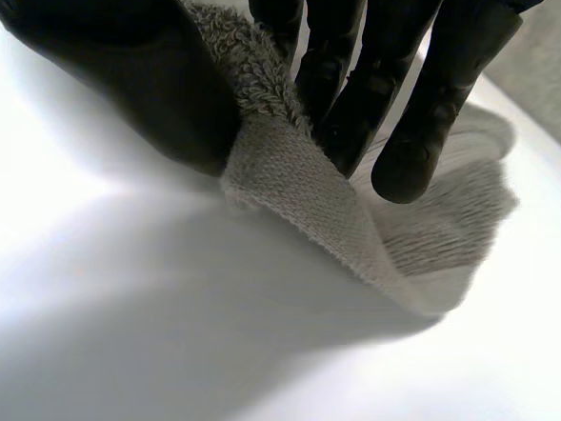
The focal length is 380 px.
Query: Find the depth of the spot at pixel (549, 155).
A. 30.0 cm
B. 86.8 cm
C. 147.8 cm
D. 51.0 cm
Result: D. 51.0 cm
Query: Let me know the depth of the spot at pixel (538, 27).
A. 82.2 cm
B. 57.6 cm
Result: B. 57.6 cm
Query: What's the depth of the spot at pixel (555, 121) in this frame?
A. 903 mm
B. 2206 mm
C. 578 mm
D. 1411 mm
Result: C. 578 mm
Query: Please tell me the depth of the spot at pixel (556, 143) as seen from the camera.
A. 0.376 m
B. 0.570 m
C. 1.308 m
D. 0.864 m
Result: B. 0.570 m
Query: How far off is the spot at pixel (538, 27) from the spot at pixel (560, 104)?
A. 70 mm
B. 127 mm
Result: B. 127 mm
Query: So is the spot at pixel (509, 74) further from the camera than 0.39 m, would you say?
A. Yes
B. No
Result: A. Yes
